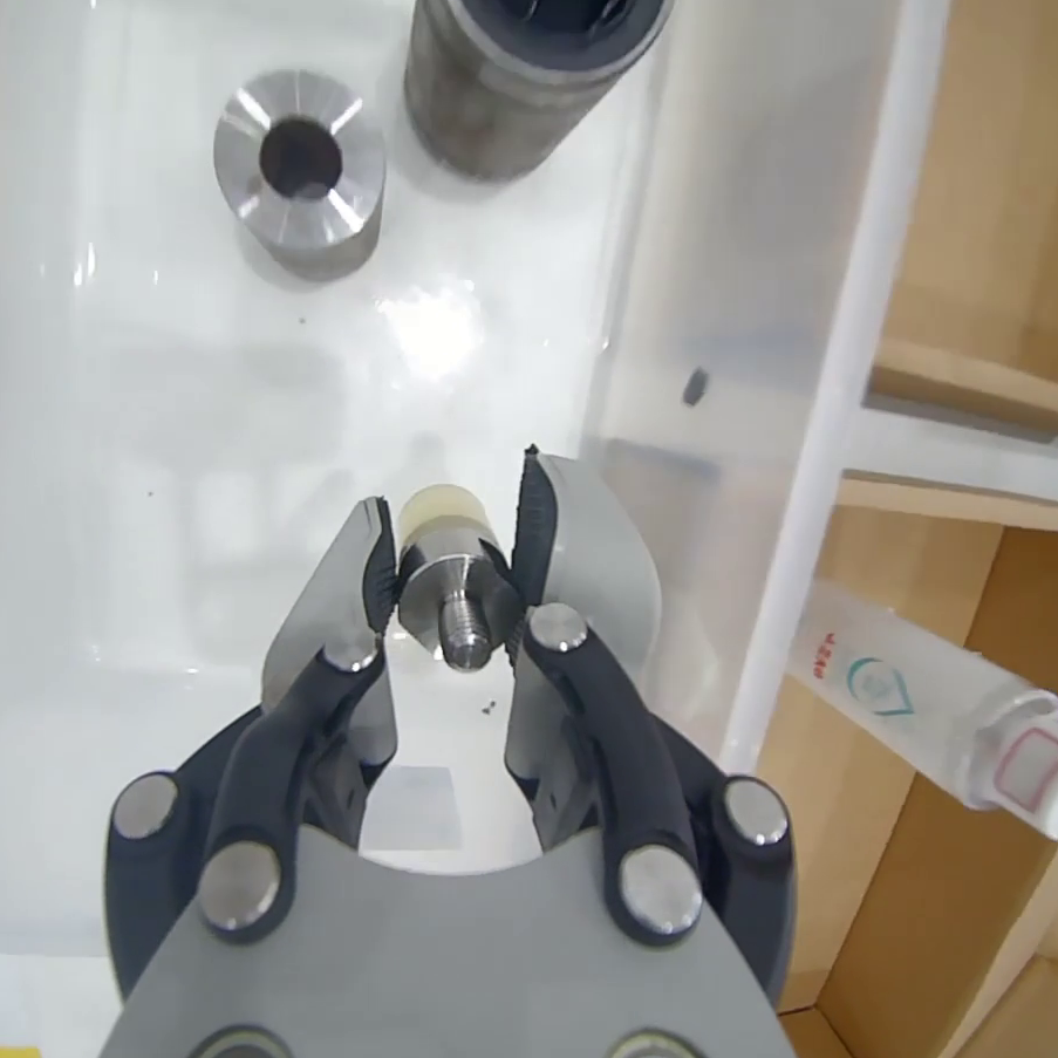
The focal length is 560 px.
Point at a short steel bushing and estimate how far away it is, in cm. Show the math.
Location: (301, 185)
Edge pixels: (216, 174), (384, 174)
Apparent size = 384 - 216 = 168 px
Actual size ≈ 3.7 cm
Distance from the camera = focal length * actual size / apparent size = 560 * 3.7 / 168 = 12.3 cm
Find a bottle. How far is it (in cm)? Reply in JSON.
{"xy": [976, 727], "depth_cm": 14.5}
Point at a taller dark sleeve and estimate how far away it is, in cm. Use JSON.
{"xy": [529, 35], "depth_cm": 10.8}
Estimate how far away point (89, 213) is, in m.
0.16
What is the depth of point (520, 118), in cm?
12.7
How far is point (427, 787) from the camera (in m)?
0.23
